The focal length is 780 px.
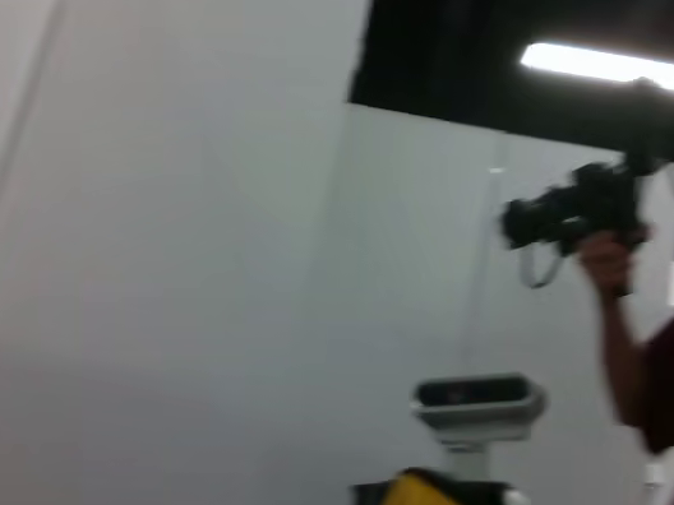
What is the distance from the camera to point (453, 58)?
352.8 centimetres

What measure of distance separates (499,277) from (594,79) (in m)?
2.404

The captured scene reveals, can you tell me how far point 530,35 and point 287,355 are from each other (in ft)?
9.590

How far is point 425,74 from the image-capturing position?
3505mm

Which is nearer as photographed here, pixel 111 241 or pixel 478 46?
pixel 111 241

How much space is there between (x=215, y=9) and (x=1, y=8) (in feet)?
0.933

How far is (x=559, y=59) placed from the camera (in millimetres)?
3175

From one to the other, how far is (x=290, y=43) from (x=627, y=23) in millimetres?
2612

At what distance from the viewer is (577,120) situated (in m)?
3.149

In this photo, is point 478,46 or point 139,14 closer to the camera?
point 139,14

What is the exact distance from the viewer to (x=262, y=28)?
106.0cm

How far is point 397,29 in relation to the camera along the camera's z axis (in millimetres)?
3522

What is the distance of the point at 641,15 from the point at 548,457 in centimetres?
270.7

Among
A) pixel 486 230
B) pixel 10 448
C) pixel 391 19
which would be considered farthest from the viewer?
pixel 391 19

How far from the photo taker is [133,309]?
936 mm

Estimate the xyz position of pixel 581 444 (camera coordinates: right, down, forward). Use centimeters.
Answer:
(31.1, 24.5, 100.1)

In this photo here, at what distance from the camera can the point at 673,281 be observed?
1117mm

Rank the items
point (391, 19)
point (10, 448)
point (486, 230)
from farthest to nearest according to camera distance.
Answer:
point (391, 19)
point (486, 230)
point (10, 448)

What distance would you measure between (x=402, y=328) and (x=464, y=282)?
106 millimetres

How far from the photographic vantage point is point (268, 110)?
1.030 metres

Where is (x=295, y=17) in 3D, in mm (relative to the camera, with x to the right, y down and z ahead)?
(-57, -322, 1071)

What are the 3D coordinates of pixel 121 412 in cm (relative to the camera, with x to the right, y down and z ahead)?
(-25.1, 18.7, 90.1)

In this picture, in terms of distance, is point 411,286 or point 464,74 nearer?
point 411,286
